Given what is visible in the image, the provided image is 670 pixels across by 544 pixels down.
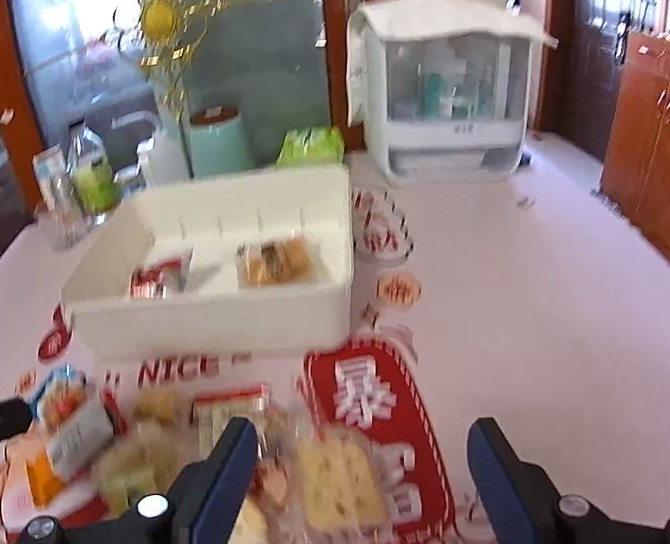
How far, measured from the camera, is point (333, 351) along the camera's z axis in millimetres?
389

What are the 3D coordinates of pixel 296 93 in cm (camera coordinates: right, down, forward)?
(-7.7, -34.1, 72.8)

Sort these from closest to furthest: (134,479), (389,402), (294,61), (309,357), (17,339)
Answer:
(134,479), (389,402), (309,357), (17,339), (294,61)

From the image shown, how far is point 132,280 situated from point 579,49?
330.6 centimetres

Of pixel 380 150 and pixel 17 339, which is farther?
pixel 380 150

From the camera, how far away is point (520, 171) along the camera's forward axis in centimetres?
68.3

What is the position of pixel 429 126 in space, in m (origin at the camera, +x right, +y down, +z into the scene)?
(0.134, -0.216, 0.564)

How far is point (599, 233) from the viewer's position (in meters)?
0.521

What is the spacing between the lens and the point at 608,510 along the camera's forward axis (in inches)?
9.00

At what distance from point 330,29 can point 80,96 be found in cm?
48.3

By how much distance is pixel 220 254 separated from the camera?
20.99 inches

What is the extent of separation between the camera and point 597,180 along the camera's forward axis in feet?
7.442

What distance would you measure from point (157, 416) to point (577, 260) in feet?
1.713

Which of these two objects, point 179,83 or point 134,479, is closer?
point 134,479

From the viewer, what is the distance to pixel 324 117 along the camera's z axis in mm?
768

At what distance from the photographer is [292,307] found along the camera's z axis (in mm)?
342

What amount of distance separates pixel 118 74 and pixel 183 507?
31.07 inches

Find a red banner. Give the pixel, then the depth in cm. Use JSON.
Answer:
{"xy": [379, 392], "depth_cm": 34.8}
